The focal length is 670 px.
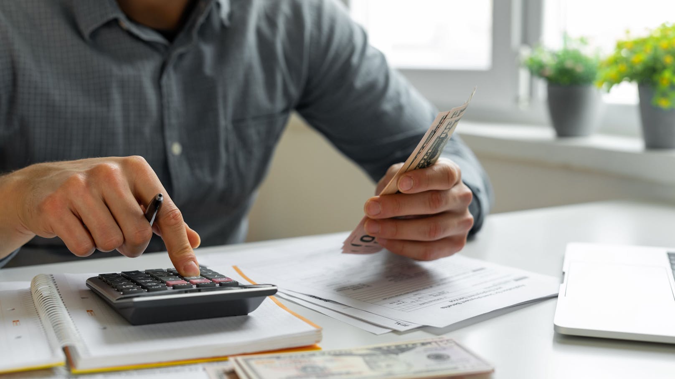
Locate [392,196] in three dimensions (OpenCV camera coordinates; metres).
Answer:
(0.06, 0.01, 0.78)

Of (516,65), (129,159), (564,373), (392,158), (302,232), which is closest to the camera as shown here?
(564,373)

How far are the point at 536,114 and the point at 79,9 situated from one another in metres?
1.23

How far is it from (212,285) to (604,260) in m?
0.51

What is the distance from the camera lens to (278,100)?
4.25 ft

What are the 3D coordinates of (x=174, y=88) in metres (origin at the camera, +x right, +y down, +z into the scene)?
(-0.28, -0.17, 1.14)

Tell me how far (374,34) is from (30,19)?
1490 millimetres

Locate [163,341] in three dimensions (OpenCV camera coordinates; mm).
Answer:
(-131, 115, 505)

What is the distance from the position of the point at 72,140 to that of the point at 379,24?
148 centimetres

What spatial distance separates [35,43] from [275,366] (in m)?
0.82

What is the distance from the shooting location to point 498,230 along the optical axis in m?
1.06

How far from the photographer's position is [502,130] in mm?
1788

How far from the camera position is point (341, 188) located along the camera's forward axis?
224 centimetres

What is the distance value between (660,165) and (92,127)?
3.50ft

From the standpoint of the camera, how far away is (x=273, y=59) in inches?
49.9

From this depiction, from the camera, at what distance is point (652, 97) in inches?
52.7

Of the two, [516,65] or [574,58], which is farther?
[516,65]

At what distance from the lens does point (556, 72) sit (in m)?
1.55

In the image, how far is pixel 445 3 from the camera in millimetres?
2084

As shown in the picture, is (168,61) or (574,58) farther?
(574,58)

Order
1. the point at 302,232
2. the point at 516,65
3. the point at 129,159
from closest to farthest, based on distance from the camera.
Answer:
1. the point at 129,159
2. the point at 516,65
3. the point at 302,232

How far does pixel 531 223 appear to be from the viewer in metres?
1.10

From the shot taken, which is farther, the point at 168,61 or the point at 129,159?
the point at 168,61
